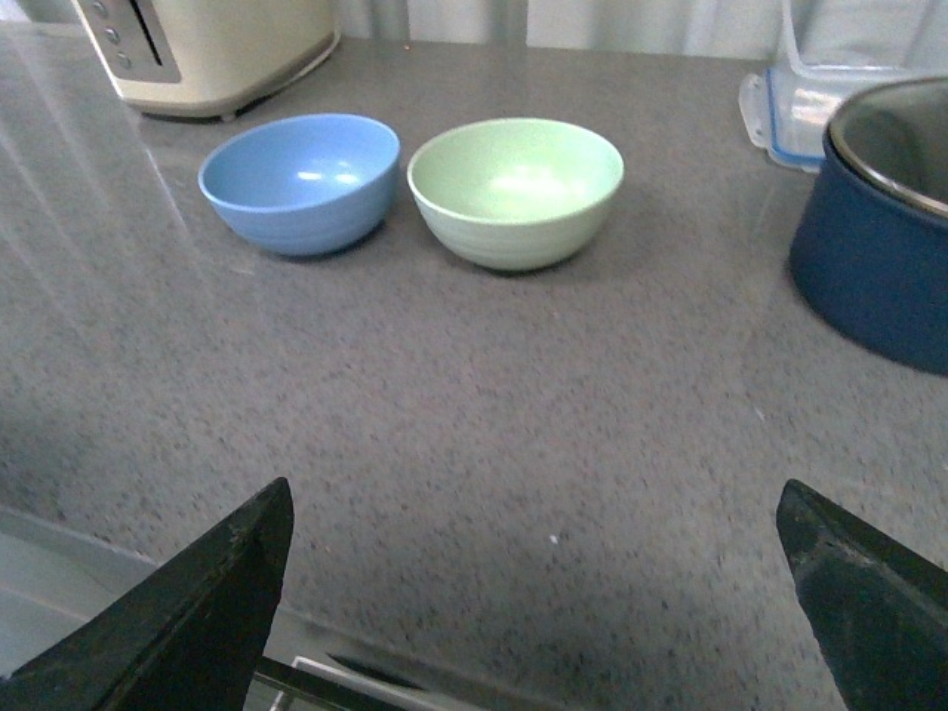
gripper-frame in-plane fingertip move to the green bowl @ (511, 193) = Right: 2 centimetres, then down: 4 centimetres.
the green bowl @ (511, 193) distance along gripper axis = 36 centimetres.
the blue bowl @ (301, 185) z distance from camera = 45 centimetres.
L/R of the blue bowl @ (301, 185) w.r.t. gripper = Left.
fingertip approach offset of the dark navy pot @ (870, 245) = 20 centimetres.
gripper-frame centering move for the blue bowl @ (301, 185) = Left: 14 centimetres, then down: 4 centimetres.
